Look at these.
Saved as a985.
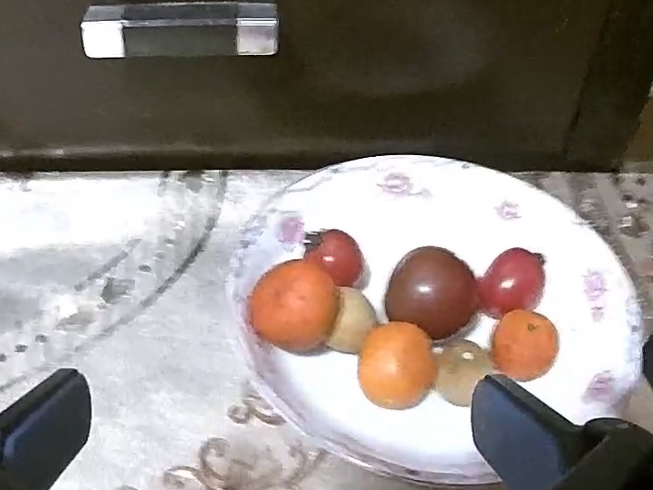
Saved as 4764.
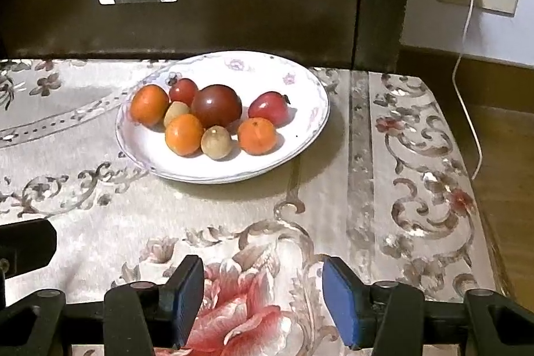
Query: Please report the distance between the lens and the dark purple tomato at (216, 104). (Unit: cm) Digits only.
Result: 34.7
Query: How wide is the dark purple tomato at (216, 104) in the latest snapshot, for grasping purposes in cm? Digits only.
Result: 3.9
